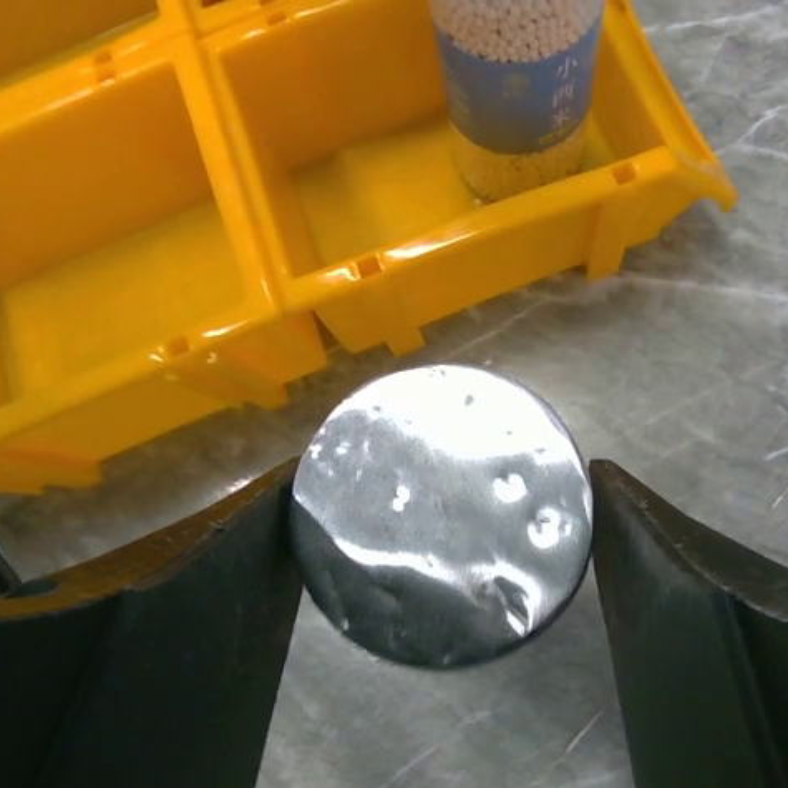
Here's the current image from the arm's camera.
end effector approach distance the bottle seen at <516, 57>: 13 centimetres
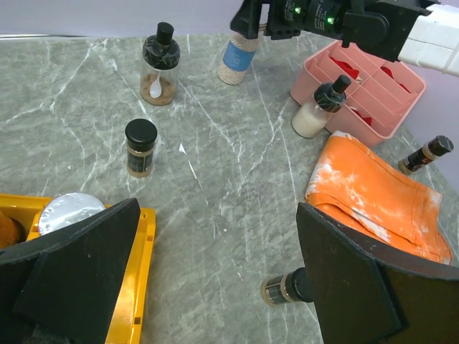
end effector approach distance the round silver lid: 6 centimetres
